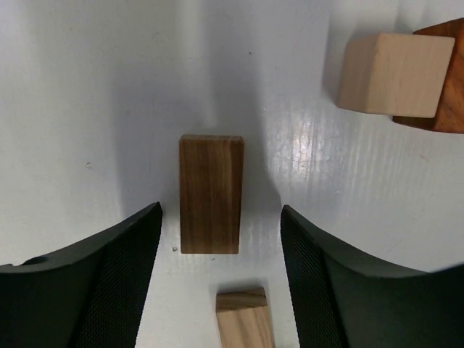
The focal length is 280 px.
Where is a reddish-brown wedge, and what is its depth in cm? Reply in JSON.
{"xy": [446, 80], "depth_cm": 10.8}
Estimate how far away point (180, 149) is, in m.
0.128
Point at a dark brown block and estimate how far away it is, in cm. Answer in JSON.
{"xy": [212, 193], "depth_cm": 13.4}
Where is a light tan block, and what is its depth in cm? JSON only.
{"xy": [244, 320], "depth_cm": 16.0}
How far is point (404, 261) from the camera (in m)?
0.168
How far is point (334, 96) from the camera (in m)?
0.136
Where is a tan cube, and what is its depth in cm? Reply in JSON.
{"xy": [394, 75], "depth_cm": 10.6}
